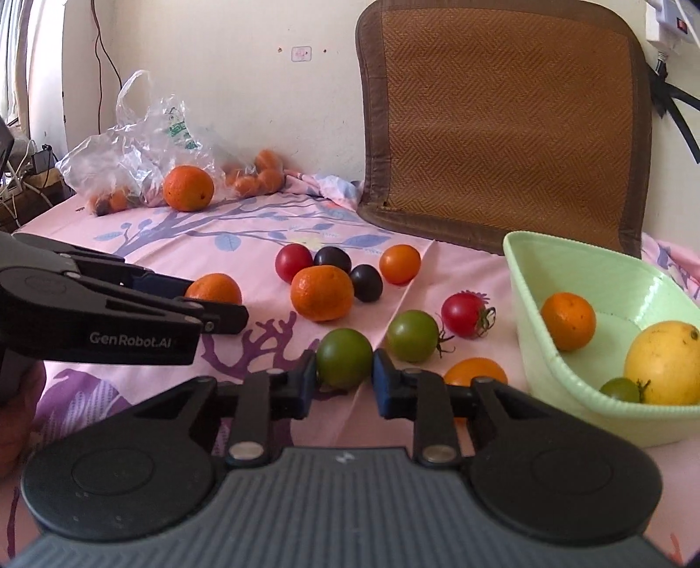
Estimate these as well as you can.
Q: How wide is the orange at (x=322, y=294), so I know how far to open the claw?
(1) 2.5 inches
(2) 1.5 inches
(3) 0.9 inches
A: 2
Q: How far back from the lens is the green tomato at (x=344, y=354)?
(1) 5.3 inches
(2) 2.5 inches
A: 1
